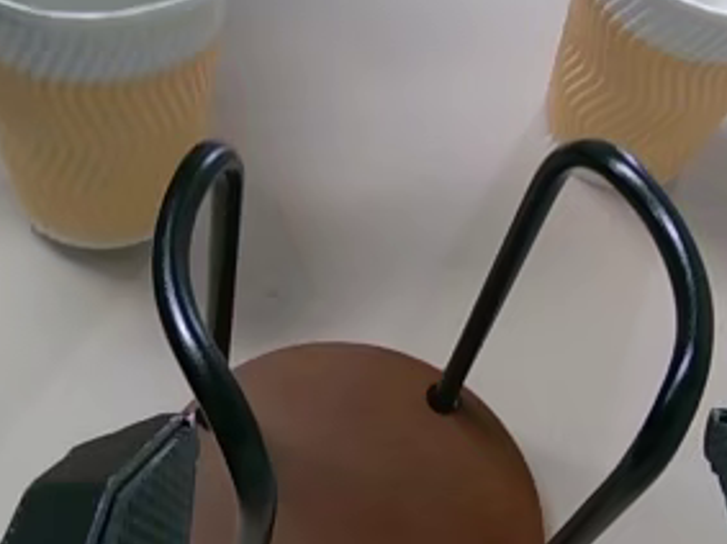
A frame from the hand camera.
Is the spot at pixel (x=193, y=316) more remote from the camera than the holder located at (x=386, y=496)?
nope

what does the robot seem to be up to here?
handling a holder near some cups

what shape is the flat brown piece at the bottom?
round, like a disc

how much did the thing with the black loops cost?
i can't tell its price from the photo.

How far is the spot at pixel (x=402, y=260) from where the picture was taken? (Unit: metres) Leave out the unit.
0.324

